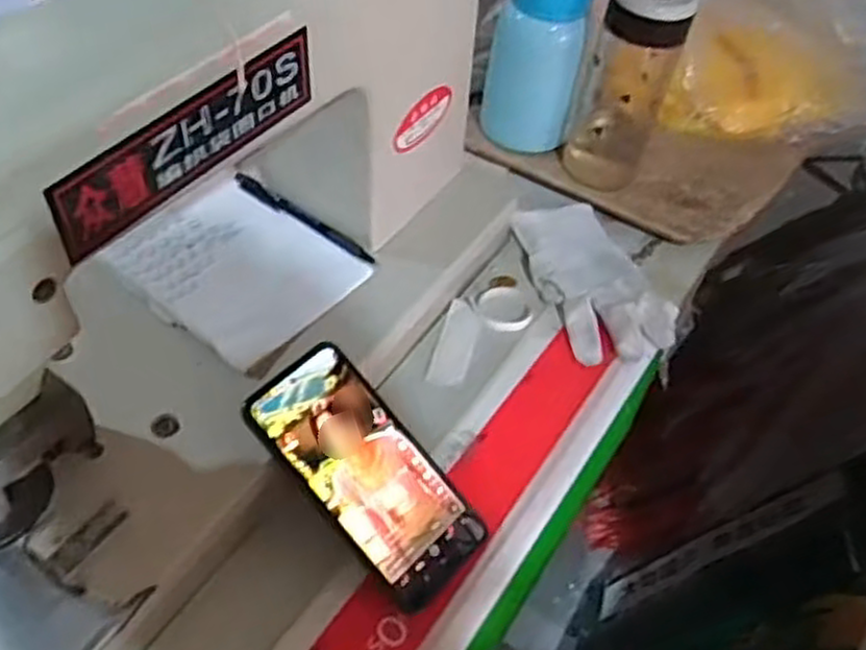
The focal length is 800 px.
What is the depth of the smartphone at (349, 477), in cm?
50.4
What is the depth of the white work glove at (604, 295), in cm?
65.7
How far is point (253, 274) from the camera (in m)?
0.58
